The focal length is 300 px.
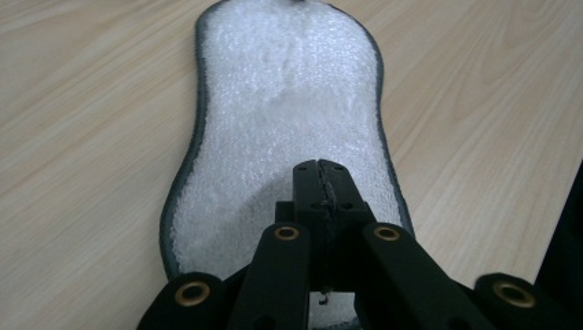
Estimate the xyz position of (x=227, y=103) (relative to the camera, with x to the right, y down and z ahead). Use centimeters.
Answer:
(-3.0, -2.9, 14.2)

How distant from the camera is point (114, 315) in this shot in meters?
0.11

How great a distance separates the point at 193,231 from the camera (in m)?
0.12

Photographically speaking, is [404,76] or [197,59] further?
[404,76]

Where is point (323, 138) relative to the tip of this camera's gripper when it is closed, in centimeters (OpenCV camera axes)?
(0.4, -1.8, 1.9)

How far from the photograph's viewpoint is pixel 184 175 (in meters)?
0.13

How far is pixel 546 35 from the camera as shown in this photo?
0.699ft

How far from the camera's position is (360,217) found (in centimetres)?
7.8

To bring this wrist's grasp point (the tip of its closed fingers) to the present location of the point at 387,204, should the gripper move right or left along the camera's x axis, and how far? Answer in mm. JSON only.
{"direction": "right", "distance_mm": 30}

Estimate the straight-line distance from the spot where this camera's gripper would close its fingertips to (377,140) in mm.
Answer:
51

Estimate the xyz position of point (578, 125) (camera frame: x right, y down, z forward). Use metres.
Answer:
(0.177, -0.024, 0.182)

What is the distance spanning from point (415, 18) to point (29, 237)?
0.777 feet

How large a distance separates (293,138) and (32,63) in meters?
0.13

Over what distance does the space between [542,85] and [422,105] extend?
0.304 feet

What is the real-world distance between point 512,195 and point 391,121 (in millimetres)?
73

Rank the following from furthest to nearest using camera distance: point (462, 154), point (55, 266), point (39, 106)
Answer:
1. point (462, 154)
2. point (39, 106)
3. point (55, 266)

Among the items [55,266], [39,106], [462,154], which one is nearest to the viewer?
[55,266]

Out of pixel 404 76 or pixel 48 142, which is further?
pixel 404 76

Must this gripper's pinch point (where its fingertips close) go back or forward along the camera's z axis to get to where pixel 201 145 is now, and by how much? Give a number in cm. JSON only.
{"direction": "forward", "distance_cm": 2.1}

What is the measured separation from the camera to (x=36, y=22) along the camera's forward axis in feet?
0.48

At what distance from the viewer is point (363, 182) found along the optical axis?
0.12 meters

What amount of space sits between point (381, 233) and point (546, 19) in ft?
0.84

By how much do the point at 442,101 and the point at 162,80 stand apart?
0.503 ft

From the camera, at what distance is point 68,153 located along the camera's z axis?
12.6 centimetres

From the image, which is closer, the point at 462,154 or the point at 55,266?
the point at 55,266

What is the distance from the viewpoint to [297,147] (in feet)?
0.41

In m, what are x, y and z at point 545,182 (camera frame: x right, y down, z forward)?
(0.139, 0.010, 0.161)
